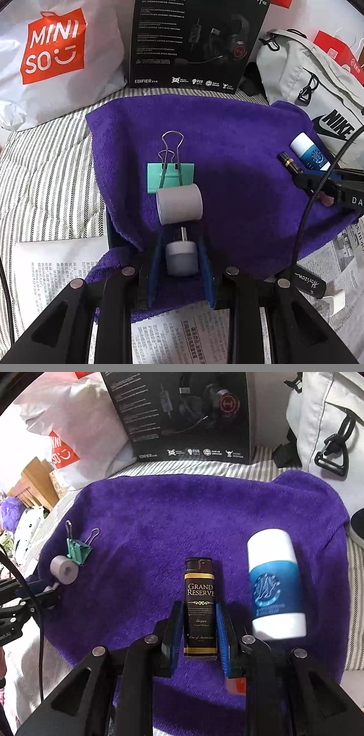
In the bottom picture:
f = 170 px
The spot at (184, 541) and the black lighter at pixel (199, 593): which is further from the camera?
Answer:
The spot at (184, 541) is the more distant one.
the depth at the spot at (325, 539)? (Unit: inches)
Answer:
Close to 4.2 in.
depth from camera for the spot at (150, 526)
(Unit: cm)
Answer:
Its depth is about 18.9 cm.
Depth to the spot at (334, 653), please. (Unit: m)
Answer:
0.061 m.
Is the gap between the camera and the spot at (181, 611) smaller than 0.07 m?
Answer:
no
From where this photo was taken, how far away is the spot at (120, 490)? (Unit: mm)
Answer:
Roughly 214 mm.
